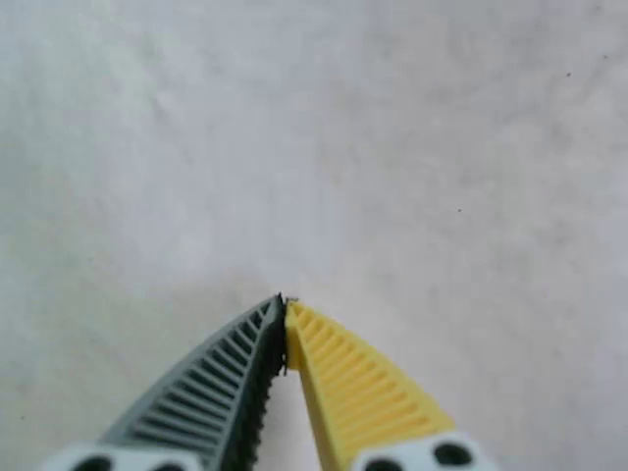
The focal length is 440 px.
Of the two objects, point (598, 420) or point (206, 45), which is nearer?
point (598, 420)

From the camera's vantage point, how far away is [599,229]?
0.451ft

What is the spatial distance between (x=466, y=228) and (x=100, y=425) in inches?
4.95

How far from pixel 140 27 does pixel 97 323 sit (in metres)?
0.102

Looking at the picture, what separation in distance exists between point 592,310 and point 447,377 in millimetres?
48

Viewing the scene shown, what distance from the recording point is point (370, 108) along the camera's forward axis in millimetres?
148

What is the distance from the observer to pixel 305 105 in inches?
5.86

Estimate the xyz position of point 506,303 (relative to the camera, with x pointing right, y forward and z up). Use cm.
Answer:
(5.8, 13.4, -2.0)

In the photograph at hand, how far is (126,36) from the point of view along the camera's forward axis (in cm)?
15.6

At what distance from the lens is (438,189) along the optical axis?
0.142 meters

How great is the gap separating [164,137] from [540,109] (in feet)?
0.407

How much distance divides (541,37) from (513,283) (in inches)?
3.30

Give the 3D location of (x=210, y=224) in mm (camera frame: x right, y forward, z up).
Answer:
(-33, 142, 4)

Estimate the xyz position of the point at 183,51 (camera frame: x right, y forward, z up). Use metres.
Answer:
(-0.045, 0.154, 0.064)

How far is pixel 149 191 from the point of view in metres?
0.145

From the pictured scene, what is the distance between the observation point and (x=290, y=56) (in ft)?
0.500

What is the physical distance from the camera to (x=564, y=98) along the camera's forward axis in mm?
145

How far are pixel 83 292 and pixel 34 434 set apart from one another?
0.142ft

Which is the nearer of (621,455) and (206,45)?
(621,455)

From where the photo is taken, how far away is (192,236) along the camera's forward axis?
5.58 inches
